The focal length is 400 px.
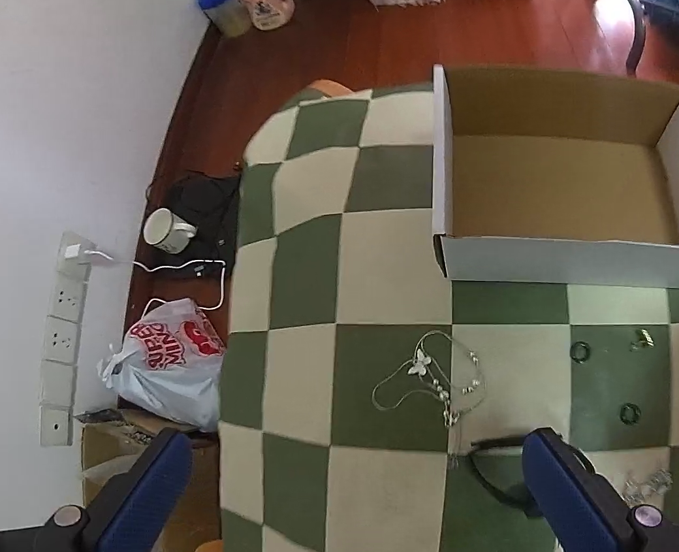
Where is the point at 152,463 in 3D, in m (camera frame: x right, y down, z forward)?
(-0.048, 0.046, 0.084)

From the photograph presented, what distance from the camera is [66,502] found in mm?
595

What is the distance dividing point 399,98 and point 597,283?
0.249 metres

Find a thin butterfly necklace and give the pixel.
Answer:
[430,379]

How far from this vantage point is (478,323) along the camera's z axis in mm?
234

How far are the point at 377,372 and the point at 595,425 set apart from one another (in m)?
0.143

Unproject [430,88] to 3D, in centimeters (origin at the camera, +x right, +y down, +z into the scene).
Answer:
(8.6, -18.5, 35.4)

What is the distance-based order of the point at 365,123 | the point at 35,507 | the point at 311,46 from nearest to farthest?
1. the point at 365,123
2. the point at 35,507
3. the point at 311,46

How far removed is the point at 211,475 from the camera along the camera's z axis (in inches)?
27.08

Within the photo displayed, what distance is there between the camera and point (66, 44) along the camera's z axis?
636 millimetres

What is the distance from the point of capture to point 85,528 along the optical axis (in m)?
0.059

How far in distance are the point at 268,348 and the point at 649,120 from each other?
1.103 ft

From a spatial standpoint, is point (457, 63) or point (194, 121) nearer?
point (457, 63)

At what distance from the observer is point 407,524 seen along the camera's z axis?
0.211m

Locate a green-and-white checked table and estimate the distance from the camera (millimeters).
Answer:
[391,274], 260 millimeters

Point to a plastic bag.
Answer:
(170,359)

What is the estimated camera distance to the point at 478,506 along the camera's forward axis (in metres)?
0.201

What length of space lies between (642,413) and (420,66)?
952mm

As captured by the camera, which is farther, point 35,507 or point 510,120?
point 35,507

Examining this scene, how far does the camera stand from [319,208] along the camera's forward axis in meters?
0.302

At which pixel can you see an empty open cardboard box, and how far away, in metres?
(554, 183), 0.243 metres

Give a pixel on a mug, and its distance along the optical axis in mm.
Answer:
(166, 228), 854 mm
